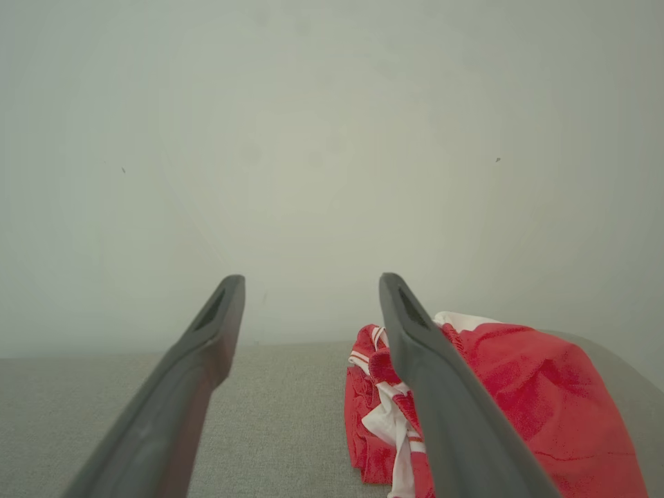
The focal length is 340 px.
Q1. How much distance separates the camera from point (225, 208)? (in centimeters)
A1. 50.8cm

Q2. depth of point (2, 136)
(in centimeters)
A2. 48.3cm

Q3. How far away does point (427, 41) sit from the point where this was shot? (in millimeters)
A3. 433mm

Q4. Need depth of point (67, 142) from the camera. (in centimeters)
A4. 48.3cm

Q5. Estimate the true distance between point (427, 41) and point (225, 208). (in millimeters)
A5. 355mm

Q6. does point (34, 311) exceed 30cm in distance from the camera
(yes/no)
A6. yes

